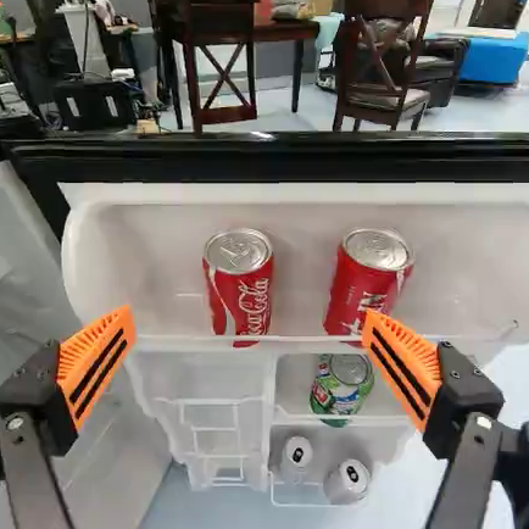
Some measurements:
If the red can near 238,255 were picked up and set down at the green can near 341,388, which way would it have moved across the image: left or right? Right.
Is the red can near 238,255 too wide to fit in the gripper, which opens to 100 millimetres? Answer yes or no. No.
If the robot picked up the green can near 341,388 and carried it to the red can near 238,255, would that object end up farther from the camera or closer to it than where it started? Closer.
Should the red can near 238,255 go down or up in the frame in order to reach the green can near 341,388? Down.
